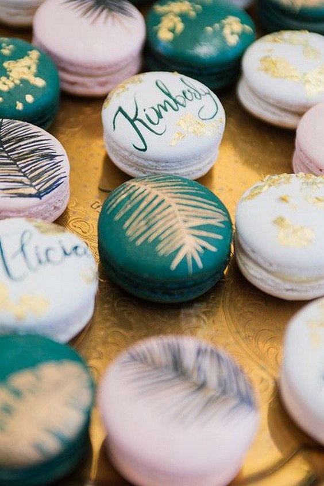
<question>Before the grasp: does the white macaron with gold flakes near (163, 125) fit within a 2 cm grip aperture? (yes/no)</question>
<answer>No</answer>
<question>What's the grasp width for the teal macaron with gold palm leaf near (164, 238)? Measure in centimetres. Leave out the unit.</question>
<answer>4.4</answer>
